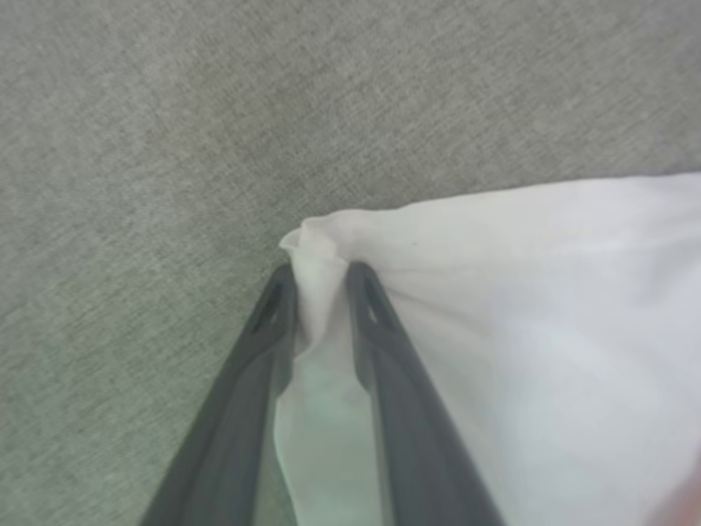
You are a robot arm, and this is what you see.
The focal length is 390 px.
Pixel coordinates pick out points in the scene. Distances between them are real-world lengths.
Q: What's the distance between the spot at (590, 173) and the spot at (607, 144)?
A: 0.7 cm
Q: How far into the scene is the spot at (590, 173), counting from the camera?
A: 8.2 cm
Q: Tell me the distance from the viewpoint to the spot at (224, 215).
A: 8.1 cm
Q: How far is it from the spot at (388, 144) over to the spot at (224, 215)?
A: 3.8 cm
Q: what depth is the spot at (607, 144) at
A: 8.1 cm
